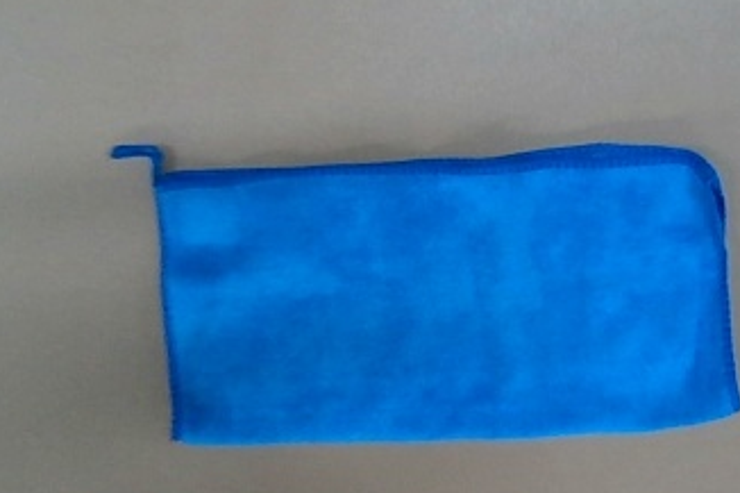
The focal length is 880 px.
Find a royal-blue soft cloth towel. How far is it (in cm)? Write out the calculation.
Location: (532, 294)
Edge pixels: (162, 295), (728, 292)
Apparent span = sqrt((728 - 162)^2 + (295 - 292)^2) = 566 px
True span: about 29.0 cm
Depth = focal length * true span / apparent span = 880 * 29.0 / 566 = 45.1 cm
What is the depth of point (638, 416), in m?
0.46
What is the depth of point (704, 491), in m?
0.47
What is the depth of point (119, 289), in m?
0.46
